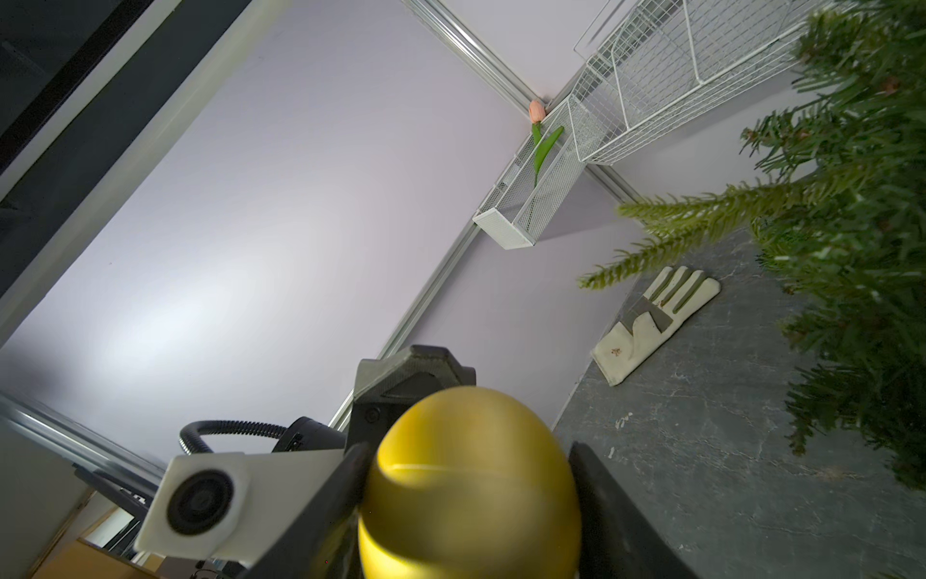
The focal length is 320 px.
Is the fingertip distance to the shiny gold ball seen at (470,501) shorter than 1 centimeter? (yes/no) no
